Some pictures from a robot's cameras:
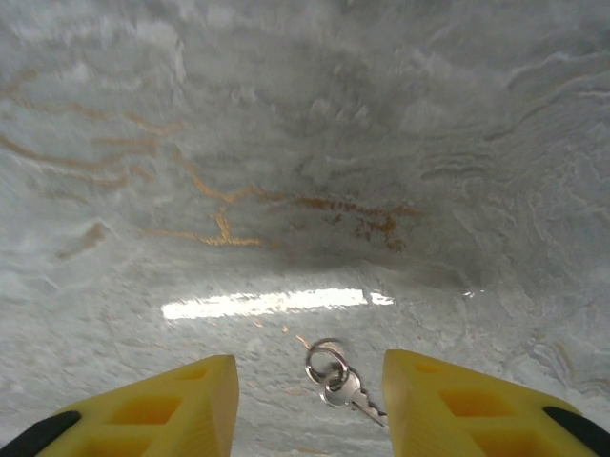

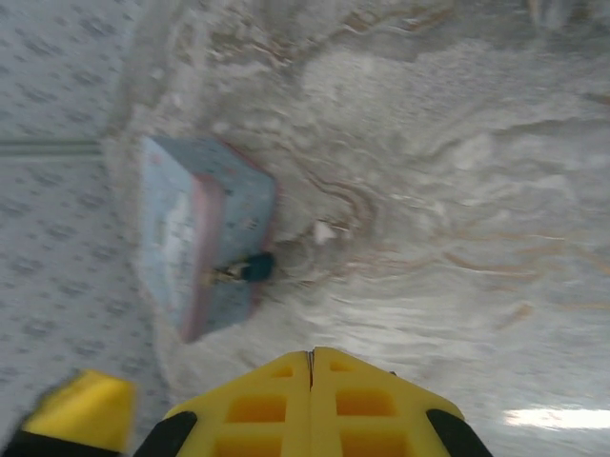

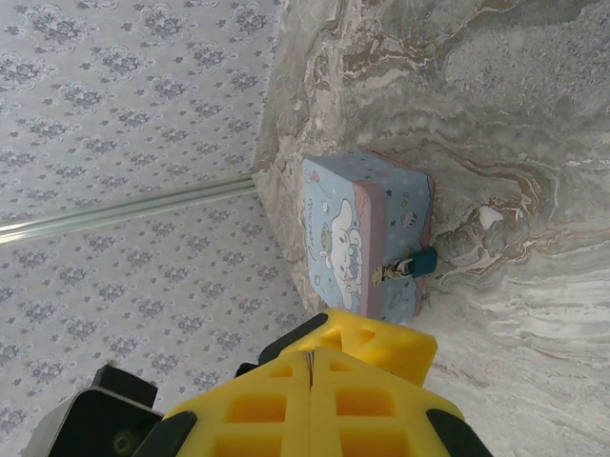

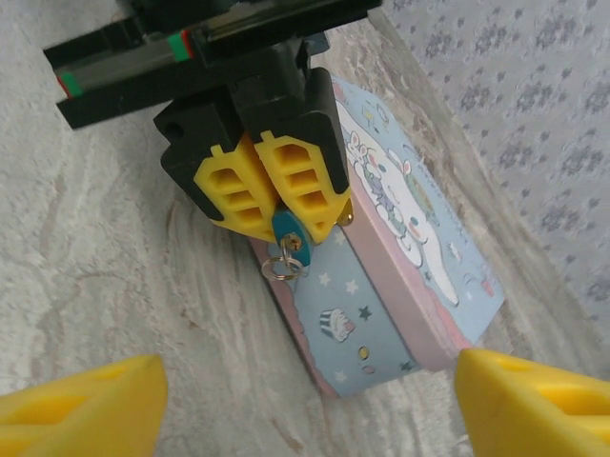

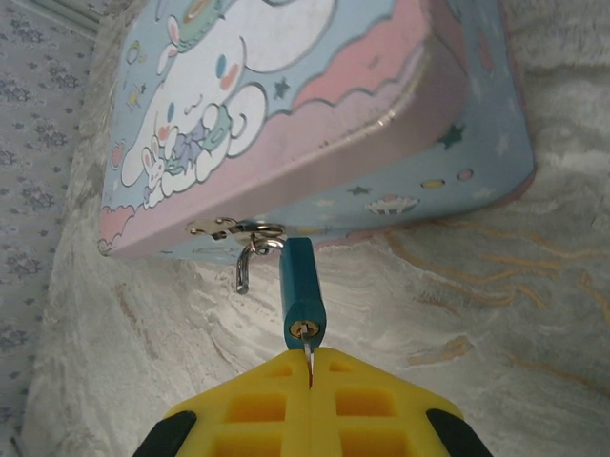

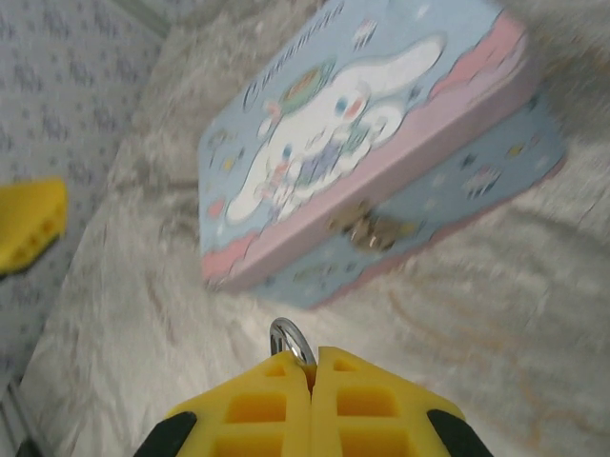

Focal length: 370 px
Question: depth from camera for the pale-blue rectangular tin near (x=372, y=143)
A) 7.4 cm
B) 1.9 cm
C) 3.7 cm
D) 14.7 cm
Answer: D

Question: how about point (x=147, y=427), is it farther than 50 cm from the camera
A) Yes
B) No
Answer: B

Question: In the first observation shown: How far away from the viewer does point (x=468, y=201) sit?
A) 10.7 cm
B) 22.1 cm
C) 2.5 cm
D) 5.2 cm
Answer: A

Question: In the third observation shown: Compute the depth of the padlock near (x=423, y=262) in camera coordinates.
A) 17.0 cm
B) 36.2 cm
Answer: B

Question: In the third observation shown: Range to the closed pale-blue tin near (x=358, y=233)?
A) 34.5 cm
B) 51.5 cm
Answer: A

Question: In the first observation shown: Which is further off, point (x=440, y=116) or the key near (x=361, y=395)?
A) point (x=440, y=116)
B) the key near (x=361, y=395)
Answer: B

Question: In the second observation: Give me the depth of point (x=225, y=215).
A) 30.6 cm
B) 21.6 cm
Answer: A

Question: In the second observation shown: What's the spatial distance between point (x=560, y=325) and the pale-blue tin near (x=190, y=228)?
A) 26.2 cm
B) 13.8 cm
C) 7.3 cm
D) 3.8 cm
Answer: A

